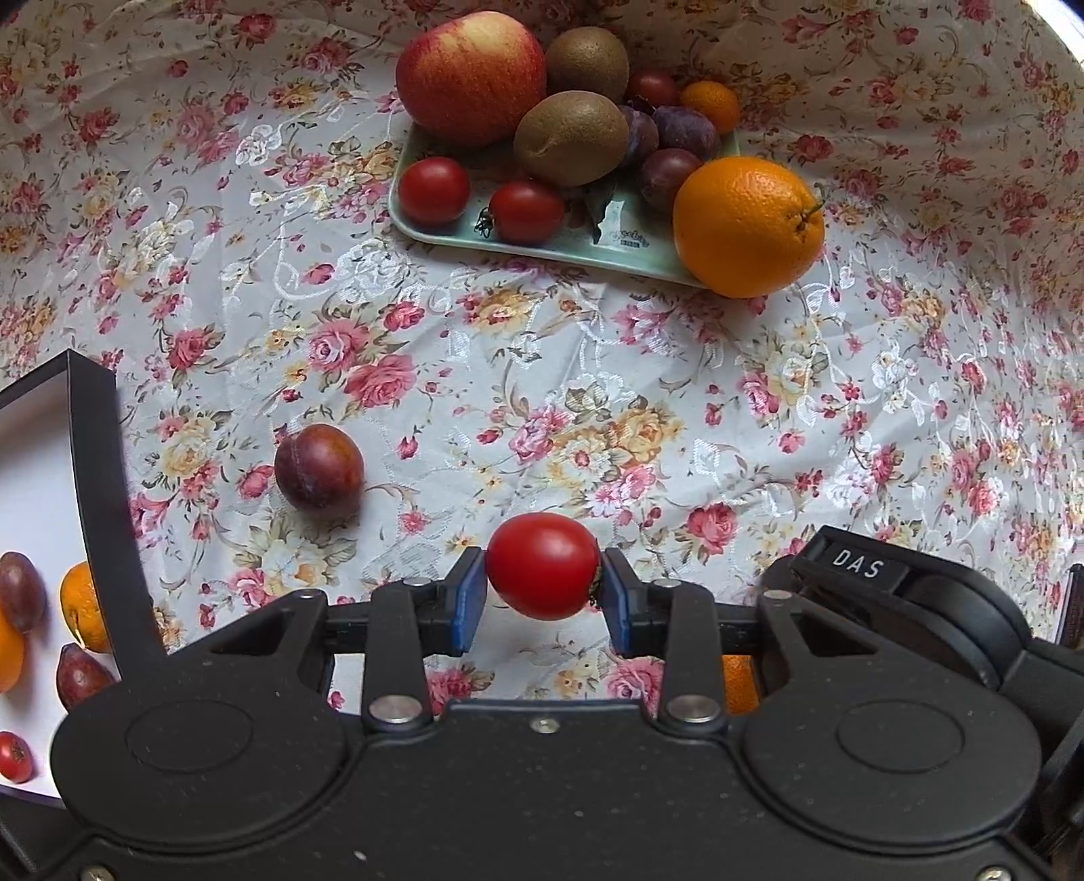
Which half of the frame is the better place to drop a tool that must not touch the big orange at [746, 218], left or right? left
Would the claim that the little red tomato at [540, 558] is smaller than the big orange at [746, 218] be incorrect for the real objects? no
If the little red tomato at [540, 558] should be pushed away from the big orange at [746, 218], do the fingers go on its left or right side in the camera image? right
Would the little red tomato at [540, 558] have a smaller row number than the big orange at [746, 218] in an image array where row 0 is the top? no
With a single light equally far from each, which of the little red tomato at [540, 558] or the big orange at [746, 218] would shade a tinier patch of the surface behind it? the little red tomato
